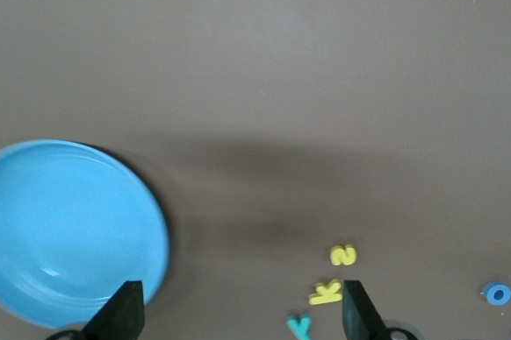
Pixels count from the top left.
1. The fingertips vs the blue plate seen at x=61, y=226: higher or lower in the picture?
lower
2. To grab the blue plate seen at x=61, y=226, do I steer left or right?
left
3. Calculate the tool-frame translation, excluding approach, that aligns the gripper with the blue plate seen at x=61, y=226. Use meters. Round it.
left by 0.20, down by 0.02
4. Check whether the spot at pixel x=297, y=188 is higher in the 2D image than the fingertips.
yes
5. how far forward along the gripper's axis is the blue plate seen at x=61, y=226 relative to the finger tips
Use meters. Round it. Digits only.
0.18
